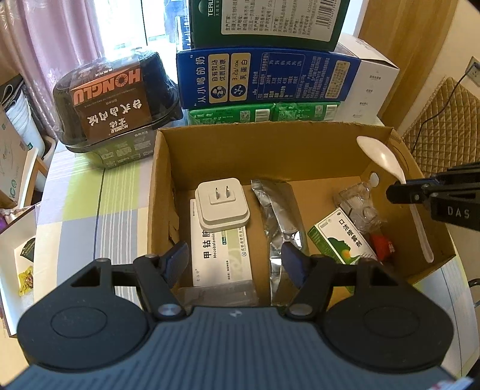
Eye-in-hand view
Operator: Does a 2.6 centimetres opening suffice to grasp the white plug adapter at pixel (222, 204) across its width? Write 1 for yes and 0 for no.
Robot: 0
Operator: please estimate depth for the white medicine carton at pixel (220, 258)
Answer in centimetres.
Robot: I'd say 26.2 centimetres.
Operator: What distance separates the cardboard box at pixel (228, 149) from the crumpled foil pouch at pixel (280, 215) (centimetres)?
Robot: Estimated: 10.3 centimetres.
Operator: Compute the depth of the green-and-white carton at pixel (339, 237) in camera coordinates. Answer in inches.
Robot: Roughly 10.9 inches.
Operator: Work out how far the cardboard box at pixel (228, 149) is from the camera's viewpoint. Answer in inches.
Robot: Its depth is about 10.7 inches.
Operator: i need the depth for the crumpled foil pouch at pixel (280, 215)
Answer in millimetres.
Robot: 268 millimetres from the camera.
